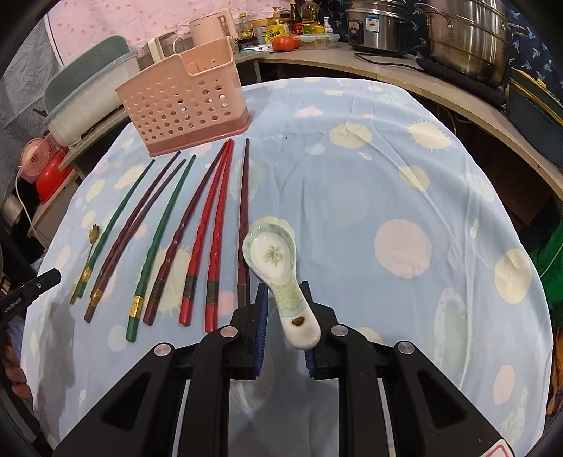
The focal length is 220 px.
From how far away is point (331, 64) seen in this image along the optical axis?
43.4cm

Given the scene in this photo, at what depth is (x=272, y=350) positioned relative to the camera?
0.122 m

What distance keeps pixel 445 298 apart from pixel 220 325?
0.159 metres

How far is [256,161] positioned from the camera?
236 millimetres

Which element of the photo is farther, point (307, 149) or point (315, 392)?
point (307, 149)

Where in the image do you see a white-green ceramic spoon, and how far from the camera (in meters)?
[277,266], 0.133 meters

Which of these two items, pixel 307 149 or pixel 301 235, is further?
pixel 307 149

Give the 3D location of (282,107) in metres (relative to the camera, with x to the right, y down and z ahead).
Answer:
(-0.002, -0.210, 0.311)

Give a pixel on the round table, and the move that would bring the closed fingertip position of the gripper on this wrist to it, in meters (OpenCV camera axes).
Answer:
(404,183), offset (0.112, -0.086, 0.048)

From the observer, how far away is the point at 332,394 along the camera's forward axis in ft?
0.328

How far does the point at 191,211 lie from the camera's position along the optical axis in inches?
8.08

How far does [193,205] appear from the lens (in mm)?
208

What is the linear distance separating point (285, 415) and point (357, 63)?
2.279 ft

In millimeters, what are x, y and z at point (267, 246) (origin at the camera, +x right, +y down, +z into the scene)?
(-10, 6, 142)

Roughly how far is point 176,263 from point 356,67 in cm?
56.4

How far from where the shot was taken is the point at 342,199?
18.0cm

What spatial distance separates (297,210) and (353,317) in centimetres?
9.8

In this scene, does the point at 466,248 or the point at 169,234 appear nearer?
the point at 466,248

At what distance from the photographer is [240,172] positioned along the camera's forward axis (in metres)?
0.228
